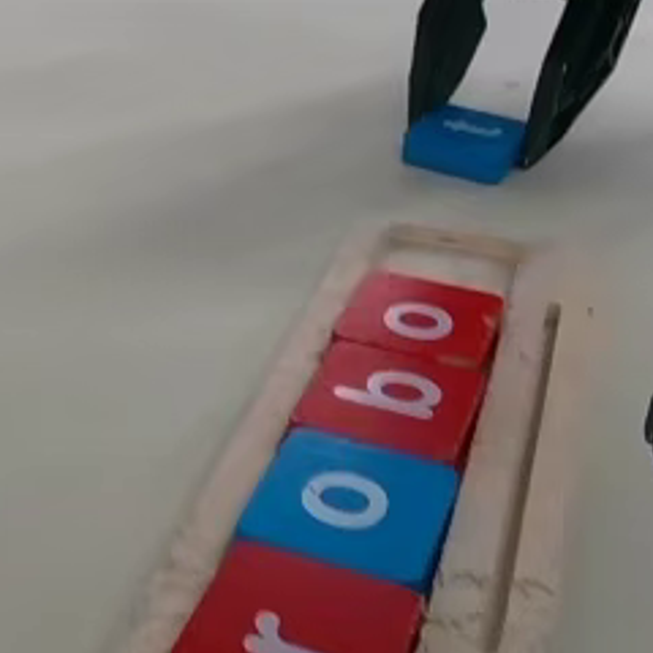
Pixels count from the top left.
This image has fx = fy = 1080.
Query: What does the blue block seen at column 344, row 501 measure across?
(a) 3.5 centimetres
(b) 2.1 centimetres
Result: (a) 3.5 centimetres
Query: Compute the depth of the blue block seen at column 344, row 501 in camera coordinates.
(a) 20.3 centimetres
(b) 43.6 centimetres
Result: (a) 20.3 centimetres
